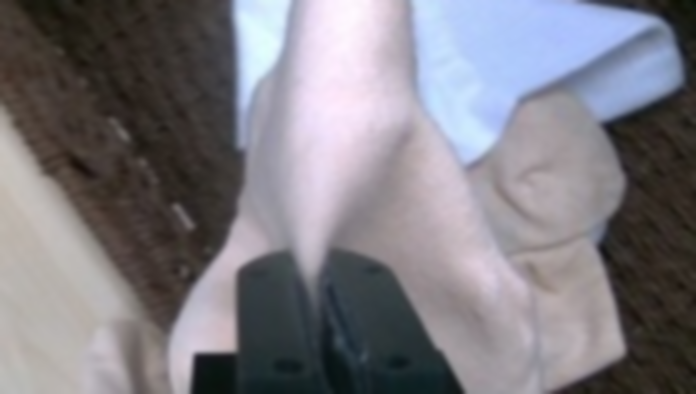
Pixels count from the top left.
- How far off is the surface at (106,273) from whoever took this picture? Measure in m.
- The surface at (106,273) sits about 0.337 metres away.
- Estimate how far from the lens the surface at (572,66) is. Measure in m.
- Depth: 0.319 metres.
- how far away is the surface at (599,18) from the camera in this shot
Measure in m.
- Close to 0.322 metres.
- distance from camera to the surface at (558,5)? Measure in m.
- Roughly 0.326 metres.
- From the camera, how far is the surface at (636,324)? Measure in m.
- Depth: 0.327 metres.
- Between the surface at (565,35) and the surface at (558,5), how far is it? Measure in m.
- roughly 0.014 metres
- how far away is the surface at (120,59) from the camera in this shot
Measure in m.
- Maybe 0.351 metres.
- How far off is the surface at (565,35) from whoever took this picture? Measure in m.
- That's 0.322 metres.
